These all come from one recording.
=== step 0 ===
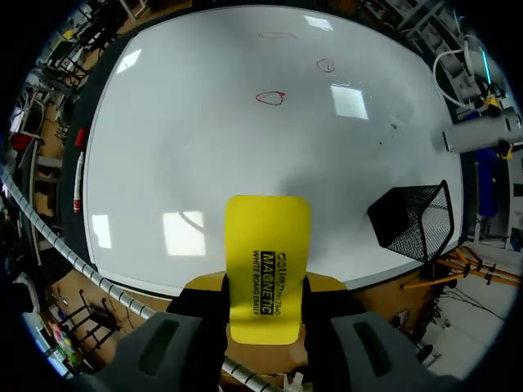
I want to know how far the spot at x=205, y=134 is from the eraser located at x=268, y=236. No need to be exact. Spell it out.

one hundred sixty-nine millimetres

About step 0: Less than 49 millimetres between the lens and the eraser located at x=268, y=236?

no

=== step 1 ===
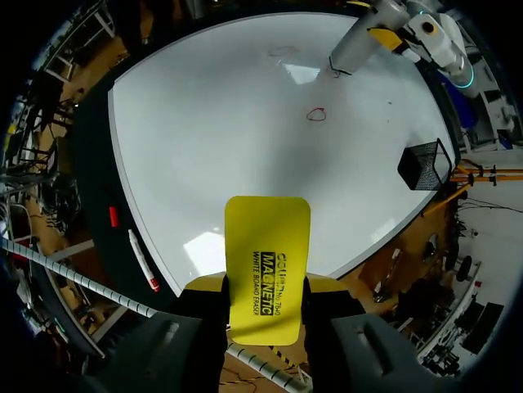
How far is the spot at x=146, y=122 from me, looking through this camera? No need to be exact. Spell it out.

two hundred twenty-eight millimetres

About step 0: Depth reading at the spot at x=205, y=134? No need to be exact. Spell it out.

one hundred ninety-eight millimetres

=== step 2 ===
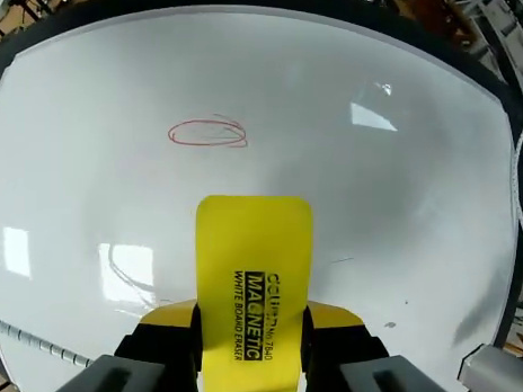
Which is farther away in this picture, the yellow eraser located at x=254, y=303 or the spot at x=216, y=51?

the spot at x=216, y=51

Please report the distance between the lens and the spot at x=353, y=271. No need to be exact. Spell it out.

one hundred ninety-two millimetres

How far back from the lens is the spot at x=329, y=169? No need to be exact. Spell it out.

one hundred ninety-five millimetres

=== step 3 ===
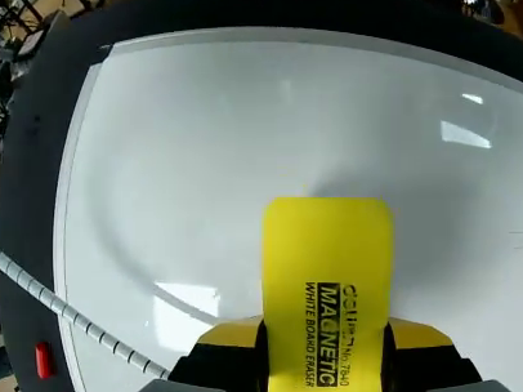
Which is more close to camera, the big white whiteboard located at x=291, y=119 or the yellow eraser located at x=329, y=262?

the yellow eraser

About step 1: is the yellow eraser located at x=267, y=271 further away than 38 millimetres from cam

yes

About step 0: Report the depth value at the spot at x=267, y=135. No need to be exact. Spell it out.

two hundred one millimetres

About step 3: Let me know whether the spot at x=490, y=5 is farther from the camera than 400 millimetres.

yes

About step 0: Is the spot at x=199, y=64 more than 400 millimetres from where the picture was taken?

no

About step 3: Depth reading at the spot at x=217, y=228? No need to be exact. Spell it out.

one hundred sixty-eight millimetres

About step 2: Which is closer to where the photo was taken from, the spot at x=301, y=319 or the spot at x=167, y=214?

the spot at x=301, y=319

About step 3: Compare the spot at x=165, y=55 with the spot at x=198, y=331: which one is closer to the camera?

the spot at x=198, y=331

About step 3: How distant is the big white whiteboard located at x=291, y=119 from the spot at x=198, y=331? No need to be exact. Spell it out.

one hundred fifty-two millimetres

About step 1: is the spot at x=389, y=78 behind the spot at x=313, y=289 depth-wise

yes

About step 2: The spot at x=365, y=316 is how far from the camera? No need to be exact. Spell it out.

one hundred ninety millimetres

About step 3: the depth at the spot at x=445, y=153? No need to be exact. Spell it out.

one hundred fifty-eight millimetres

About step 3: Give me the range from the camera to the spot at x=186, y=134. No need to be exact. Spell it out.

one hundred eighty-one millimetres

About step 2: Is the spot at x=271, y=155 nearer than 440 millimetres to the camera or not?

yes

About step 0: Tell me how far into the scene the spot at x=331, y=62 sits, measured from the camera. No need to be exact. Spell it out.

two hundred five millimetres

